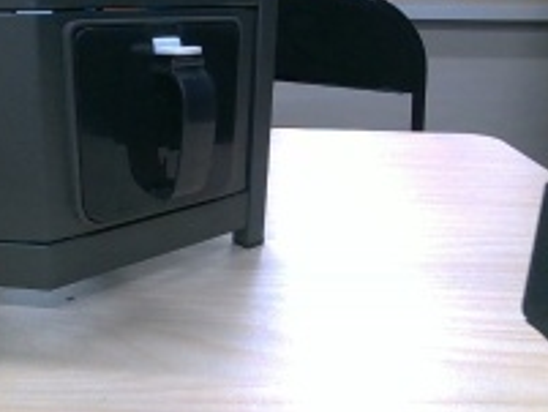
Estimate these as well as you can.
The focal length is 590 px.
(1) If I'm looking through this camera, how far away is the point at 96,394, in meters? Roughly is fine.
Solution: 0.19 m
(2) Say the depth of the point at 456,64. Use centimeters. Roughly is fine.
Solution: 162 cm
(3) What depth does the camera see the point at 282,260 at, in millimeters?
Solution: 298 mm
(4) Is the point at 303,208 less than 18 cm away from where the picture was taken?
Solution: nope
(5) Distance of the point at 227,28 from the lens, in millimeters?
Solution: 256 mm
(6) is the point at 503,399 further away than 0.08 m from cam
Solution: yep
